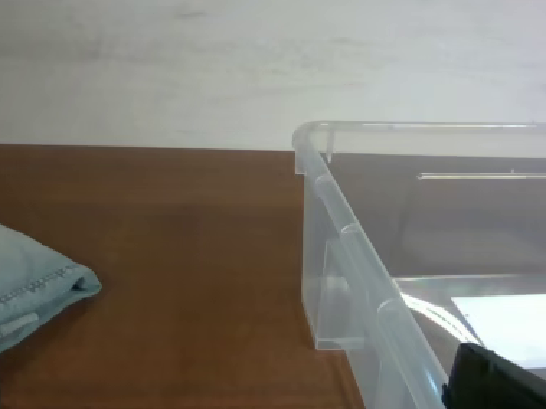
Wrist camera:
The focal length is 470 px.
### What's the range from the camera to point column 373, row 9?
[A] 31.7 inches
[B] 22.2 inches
[B] 22.2 inches

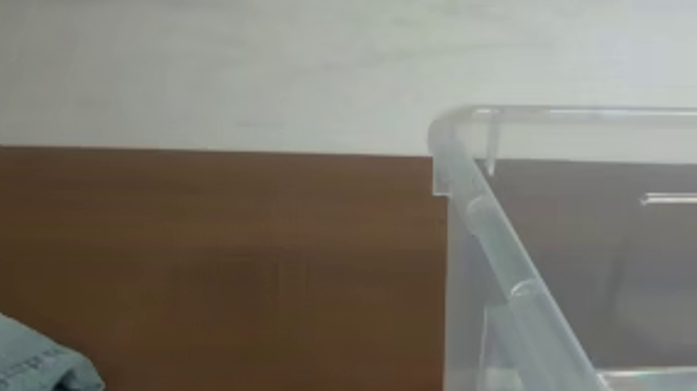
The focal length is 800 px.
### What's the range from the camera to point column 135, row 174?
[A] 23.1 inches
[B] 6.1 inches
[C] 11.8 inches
[A] 23.1 inches

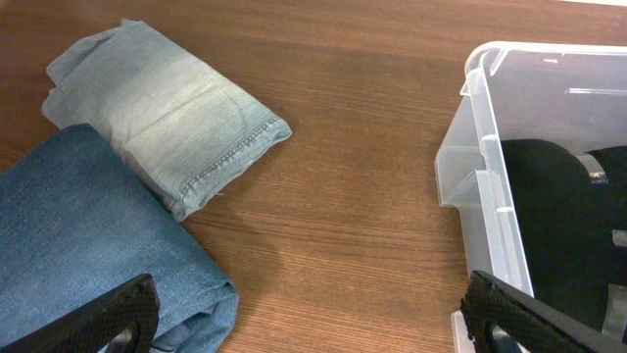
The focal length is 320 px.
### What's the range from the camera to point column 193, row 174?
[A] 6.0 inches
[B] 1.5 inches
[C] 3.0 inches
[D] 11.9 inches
[D] 11.9 inches

